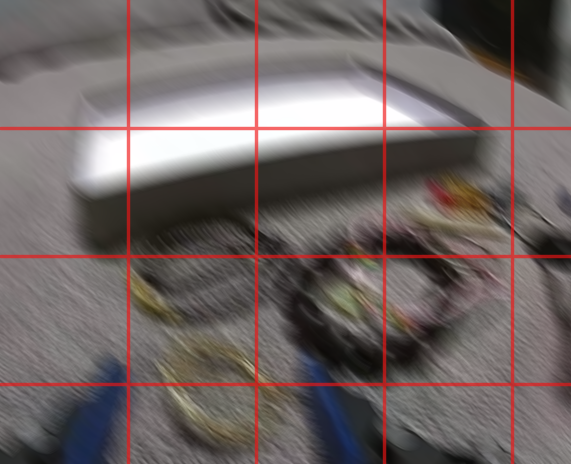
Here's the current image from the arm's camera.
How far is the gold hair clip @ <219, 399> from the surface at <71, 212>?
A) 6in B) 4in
A
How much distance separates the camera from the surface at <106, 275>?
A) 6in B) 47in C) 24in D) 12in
A
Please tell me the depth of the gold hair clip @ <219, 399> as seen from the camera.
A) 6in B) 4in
B
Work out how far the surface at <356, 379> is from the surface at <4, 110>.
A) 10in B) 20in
B
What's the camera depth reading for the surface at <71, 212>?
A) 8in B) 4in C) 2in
A
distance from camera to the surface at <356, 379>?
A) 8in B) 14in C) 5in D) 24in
C
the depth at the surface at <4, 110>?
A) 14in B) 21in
A
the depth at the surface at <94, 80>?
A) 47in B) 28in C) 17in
C
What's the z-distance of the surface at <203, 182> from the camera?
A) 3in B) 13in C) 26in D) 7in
D
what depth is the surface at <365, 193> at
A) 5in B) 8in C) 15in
B
